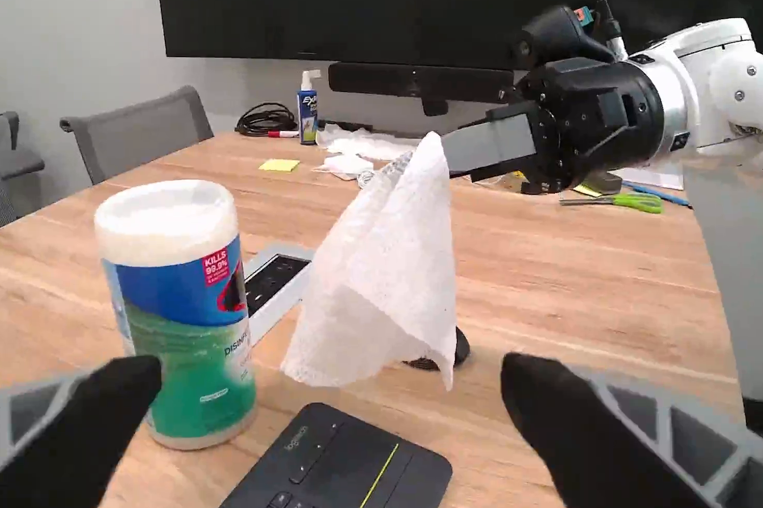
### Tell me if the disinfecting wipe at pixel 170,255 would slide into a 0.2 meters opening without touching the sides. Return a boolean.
true

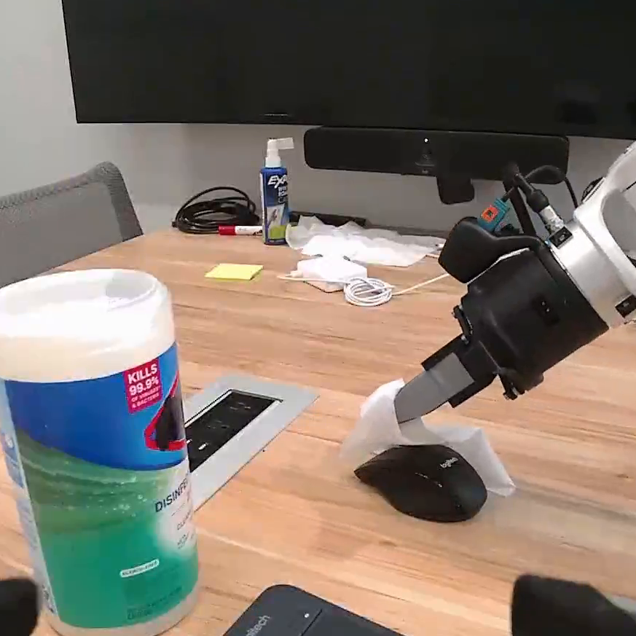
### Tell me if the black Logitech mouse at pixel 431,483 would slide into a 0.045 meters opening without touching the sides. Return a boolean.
false

